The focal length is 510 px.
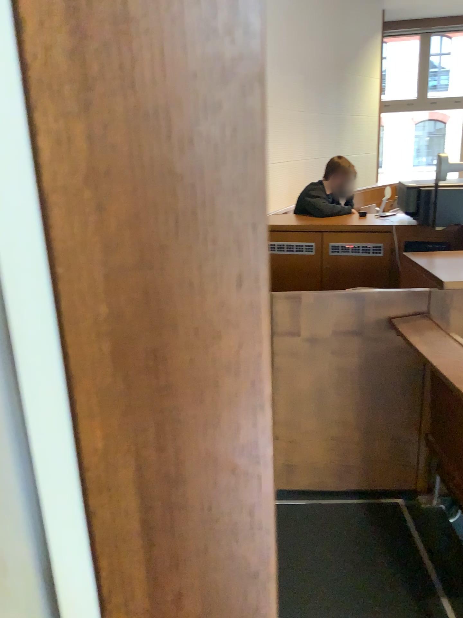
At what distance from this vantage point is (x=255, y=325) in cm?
28

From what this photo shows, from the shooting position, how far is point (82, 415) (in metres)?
0.29

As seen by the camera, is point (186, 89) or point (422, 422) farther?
point (422, 422)

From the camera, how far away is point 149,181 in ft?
0.81

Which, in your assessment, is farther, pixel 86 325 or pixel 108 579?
pixel 108 579

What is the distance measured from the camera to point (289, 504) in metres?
2.07

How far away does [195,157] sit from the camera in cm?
25

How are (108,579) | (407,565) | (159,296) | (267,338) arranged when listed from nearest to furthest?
(159,296) < (108,579) < (267,338) < (407,565)

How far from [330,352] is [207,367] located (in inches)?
67.7

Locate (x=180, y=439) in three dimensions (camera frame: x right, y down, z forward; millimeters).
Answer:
(-28, 78, 291)

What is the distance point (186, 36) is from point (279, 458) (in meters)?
2.03

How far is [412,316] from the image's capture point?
186cm

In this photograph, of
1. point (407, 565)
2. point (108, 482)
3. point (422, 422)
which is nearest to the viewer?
point (108, 482)

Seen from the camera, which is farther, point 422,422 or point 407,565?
point 422,422

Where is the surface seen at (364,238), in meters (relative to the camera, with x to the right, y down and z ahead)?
(0.83, -0.39, 3.20)

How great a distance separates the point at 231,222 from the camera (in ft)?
0.86

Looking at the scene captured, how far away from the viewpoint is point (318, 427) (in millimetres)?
2037

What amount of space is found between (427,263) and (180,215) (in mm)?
2125

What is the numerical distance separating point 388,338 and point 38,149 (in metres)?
1.82

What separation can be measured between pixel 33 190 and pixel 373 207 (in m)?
3.43

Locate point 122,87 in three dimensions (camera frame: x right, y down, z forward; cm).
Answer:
(-5, -10, 23)

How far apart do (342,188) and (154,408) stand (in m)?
3.78

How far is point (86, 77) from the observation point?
0.77 feet
